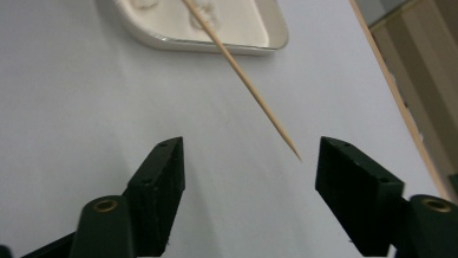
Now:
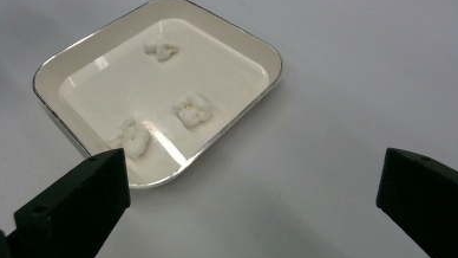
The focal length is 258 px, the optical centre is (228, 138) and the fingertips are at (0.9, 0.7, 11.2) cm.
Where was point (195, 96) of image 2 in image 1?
[216, 7]
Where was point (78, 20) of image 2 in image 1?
out of view
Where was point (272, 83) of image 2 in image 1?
[269, 48]
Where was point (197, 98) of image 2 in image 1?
[217, 11]
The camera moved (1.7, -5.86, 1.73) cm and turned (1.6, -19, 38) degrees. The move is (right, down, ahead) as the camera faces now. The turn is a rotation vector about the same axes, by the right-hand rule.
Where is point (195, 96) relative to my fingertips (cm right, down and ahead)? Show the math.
In image 1: (216, 7)
Lens distortion: small
Without the rotation = (216, 7) rotated by (-1.6, 19, -38) degrees = (221, 24)
Disparity in y = 24 − 96 = -72 px
Pixels from centre = 24 − 138 = -114 px
Depth = (focal length × move down − pixels from centre × move ahead) ÷ disparity = (258 × (-5.86) − (-114) × 1.73) ÷ (-72) = (-1511.88 − (-197.22)) ÷ (-72) = -1314.66 ÷ (-72) = 18.3 cm
Right of the camera = (x − centre x) × depth ÷ focal length = (195 − 228) × 18.3 ÷ 258 = -2.3 cm
Down from the camera = (y − centre y) × depth ÷ focal length = (96 − 138) × 18.3 ÷ 258 = -3.0 cm
Offset = (right, down, depth) − fingertips = (-2.3, -3.0, 18.3) − (0.9, 0.7, 11.2) = (-3.2, -3.7, 7.1) cm
Between the fingers? no
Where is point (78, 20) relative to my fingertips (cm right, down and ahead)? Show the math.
In image 1: out of view, so can't triangulate
Depth by eye ≈ 25.7 cm
Right of the camera ≈ -15.1 cm
Down from the camera ≈ -11.8 cm
Offset = (right, down, depth) − fingertips = (-15.1, -11.8, 25.7) − (0.9, 0.7, 11.2) = (-16.0, -12.5, 14.5) cm
Between the fingers? no
